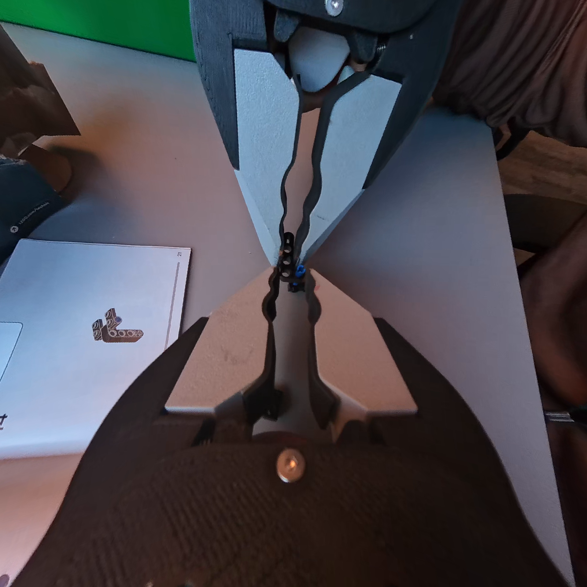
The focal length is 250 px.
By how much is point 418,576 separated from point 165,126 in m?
0.284

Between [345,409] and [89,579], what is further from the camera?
[345,409]

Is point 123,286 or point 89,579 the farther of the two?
point 123,286

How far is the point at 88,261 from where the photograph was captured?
0.157 metres

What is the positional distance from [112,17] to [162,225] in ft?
0.681

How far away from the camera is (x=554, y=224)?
0.311m

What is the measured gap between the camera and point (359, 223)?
0.205m

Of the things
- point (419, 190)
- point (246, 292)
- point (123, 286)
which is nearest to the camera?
point (246, 292)

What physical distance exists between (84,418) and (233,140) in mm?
155

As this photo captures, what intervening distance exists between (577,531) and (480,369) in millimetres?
133

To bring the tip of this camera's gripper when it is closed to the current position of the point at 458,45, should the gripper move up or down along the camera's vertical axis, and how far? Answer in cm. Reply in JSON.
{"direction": "up", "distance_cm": 19.1}

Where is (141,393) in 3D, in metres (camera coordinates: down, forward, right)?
(0.027, 0.068, -0.042)

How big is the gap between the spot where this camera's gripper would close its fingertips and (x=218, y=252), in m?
0.060

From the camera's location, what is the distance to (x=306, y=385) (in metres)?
0.152

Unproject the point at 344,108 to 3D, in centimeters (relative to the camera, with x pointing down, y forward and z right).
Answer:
(-7.4, 9.9, 2.0)

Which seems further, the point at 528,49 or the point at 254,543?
the point at 528,49

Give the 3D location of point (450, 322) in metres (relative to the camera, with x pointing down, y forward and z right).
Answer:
(0.022, 0.184, 0.117)

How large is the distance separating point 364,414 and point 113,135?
264 mm

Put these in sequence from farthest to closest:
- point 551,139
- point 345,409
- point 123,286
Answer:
1. point 551,139
2. point 123,286
3. point 345,409

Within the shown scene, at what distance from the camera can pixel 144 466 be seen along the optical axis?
0.053 metres

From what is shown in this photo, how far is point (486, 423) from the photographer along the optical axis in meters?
0.161

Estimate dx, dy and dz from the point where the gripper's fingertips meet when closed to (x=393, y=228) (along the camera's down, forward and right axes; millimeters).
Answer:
(-40, 56, 85)

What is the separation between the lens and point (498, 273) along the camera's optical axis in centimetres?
20.9

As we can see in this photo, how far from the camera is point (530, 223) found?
308 millimetres

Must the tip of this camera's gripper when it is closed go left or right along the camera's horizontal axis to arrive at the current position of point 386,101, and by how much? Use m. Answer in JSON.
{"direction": "right", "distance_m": 0.037}

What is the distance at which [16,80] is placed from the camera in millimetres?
142
